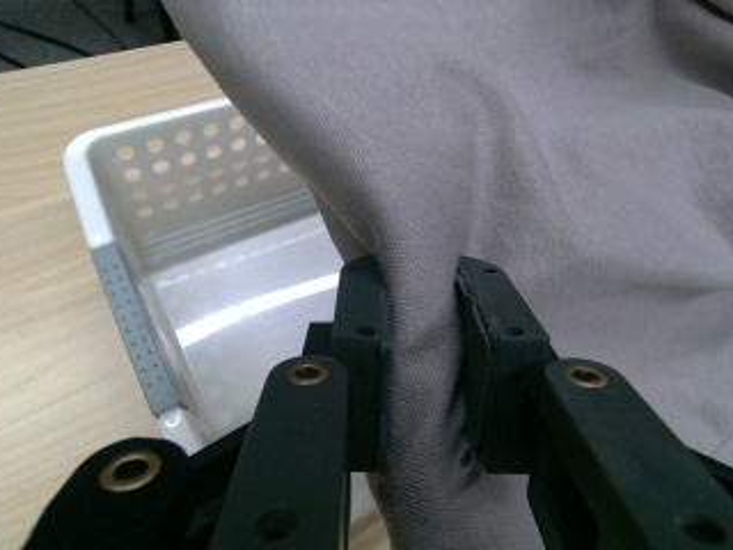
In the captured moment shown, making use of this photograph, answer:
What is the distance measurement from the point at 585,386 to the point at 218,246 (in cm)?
27.9

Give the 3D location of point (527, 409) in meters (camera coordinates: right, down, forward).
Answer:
(0.025, 0.020, 0.075)

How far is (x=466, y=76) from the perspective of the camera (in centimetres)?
11.7

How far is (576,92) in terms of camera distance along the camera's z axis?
15.5 cm

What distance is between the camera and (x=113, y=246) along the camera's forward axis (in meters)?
0.215

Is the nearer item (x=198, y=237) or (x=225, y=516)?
(x=225, y=516)

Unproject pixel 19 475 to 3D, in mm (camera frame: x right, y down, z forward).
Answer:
(-166, 96, 240)

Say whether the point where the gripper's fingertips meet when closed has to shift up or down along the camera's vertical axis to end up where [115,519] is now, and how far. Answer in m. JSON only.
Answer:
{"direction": "down", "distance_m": 0.018}

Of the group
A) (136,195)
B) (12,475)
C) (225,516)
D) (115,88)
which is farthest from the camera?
(115,88)

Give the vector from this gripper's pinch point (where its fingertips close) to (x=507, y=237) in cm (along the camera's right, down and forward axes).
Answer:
(2.0, -1.6, 0.2)

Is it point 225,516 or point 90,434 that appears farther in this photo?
point 90,434

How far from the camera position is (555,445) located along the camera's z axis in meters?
0.068

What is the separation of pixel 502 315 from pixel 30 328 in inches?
11.13

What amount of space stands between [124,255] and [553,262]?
0.633 feet

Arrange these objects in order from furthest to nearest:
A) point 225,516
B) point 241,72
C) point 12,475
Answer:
point 12,475
point 241,72
point 225,516

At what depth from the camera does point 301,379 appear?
0.233 ft

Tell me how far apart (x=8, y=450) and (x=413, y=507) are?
9.77 inches

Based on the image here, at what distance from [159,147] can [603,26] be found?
0.708 feet

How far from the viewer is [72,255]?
0.981ft

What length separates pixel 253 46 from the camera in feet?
0.312

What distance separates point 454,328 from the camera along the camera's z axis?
9.4 cm

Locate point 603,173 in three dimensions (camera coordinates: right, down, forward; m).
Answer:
(0.067, -0.029, 0.138)

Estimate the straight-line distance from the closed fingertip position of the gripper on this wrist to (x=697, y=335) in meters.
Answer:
0.084

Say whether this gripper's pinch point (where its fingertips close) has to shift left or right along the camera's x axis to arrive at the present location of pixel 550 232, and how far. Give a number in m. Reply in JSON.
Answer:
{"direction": "right", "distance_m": 0.031}

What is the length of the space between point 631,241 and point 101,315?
0.271 m

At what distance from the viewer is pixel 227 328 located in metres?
0.291

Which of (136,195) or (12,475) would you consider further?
(136,195)
